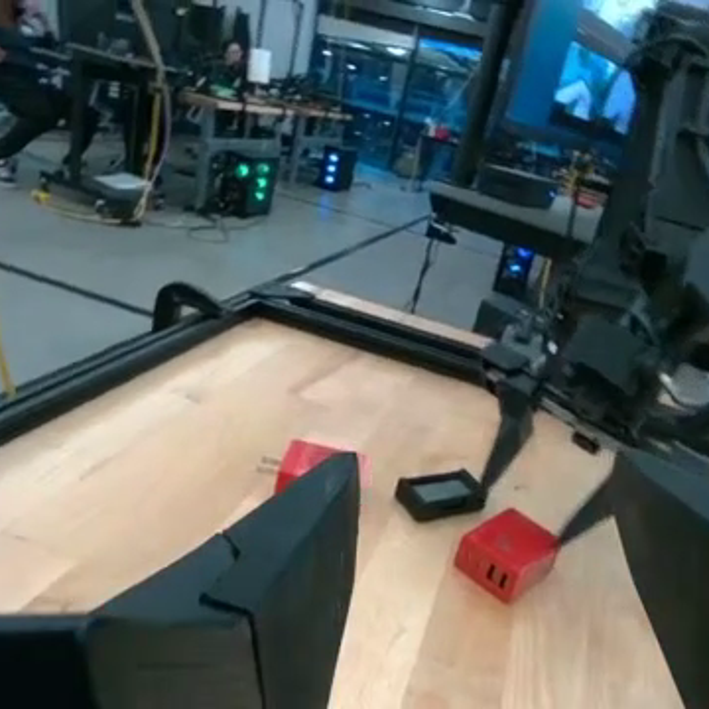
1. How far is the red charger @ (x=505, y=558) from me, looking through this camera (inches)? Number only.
15.4
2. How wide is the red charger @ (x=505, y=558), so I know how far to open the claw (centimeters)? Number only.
5.0
